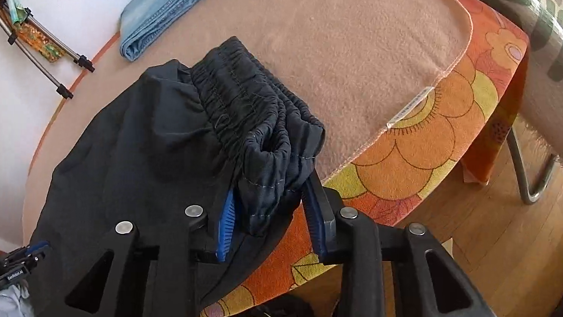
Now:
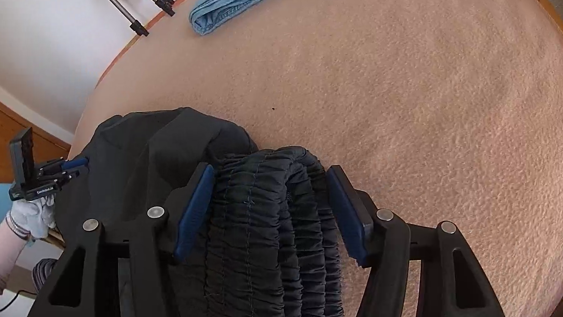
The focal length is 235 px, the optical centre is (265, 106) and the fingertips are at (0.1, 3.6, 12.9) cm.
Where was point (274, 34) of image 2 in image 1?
[189, 34]
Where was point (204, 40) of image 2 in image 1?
[136, 63]
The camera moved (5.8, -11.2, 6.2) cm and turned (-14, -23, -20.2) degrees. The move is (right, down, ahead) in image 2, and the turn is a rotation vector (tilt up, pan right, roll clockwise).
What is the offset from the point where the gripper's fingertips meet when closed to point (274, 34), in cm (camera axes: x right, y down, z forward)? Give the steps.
Match in image 1: (189, 34)
Lens distortion: too large to triangulate
Depth by eye ≈ 21.6 cm
Right of the camera ≈ 0.8 cm
Down from the camera ≈ -6.9 cm
Offset = (right, down, depth) − fingertips = (0.8, -6.9, 21.6) − (0.1, 3.6, 12.9) = (0.7, -10.5, 8.7) cm
Between the fingers? no
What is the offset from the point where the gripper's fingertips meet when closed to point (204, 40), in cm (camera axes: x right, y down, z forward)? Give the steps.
Match in image 1: (136, 63)
Lens distortion: too large to triangulate
Depth by eye ≈ 28.9 cm
Right of the camera ≈ -7.9 cm
Down from the camera ≈ -8.5 cm
Offset = (right, down, depth) − fingertips = (-7.9, -8.5, 28.9) − (0.1, 3.6, 12.9) = (-8.0, -12.1, 16.0) cm
Between the fingers? no
